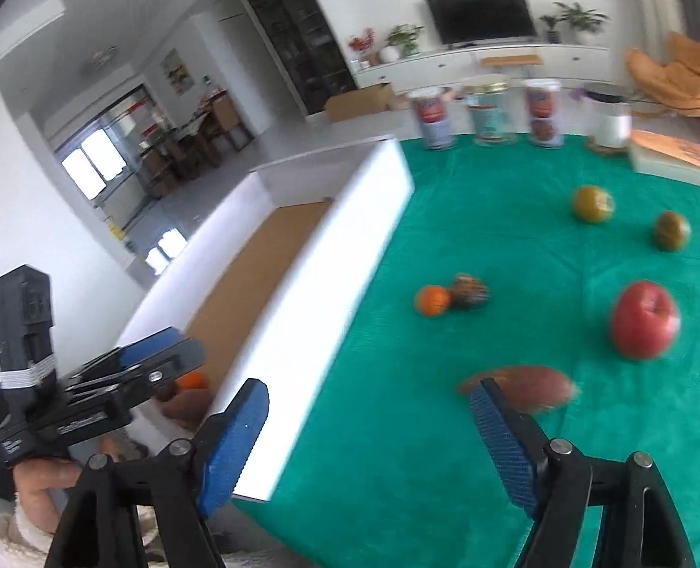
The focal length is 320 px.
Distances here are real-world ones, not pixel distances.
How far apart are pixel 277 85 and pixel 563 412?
523.4 cm

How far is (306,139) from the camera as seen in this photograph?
113.38 inches

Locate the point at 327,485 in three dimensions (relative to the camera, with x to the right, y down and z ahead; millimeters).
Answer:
(-21, 169, 224)

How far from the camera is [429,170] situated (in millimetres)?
491

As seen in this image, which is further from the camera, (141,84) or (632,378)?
(141,84)

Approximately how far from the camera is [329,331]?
311 mm

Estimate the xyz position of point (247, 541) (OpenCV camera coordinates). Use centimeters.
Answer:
(-30.2, 70.9, 61.7)

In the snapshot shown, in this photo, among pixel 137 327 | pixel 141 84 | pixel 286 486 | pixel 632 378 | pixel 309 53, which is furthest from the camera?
pixel 141 84

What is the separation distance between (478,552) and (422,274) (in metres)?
0.279

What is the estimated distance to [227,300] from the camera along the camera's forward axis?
18.18 inches

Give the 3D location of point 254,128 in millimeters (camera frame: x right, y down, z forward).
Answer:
(-1412, -2259, 4015)

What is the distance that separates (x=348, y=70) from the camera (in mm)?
2674

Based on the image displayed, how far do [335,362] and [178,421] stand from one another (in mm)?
203

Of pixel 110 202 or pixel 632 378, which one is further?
pixel 110 202

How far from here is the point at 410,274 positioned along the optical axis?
349mm

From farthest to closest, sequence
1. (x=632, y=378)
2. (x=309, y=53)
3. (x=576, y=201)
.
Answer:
1. (x=309, y=53)
2. (x=576, y=201)
3. (x=632, y=378)

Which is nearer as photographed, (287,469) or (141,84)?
(287,469)

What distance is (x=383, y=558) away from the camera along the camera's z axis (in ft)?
0.539

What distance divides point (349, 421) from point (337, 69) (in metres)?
3.405

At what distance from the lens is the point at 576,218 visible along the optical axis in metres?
0.301

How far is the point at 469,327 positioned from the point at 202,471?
25.8 cm

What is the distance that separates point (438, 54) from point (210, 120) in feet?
10.034

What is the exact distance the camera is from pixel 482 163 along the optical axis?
0.451 meters
